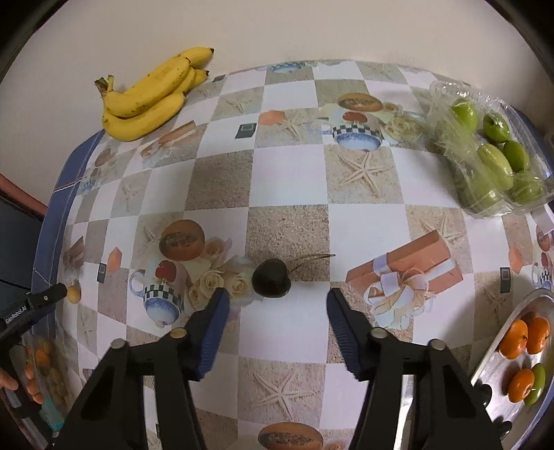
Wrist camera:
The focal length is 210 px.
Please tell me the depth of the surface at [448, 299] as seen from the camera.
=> 4.8 inches
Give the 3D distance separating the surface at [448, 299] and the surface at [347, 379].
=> 4.0 inches
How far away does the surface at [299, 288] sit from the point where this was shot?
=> 5.9 inches
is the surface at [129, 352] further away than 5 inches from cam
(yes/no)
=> no
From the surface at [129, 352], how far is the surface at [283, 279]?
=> 4.0 inches
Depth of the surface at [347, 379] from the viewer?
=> 4.9 inches
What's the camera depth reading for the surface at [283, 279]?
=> 5.5 inches
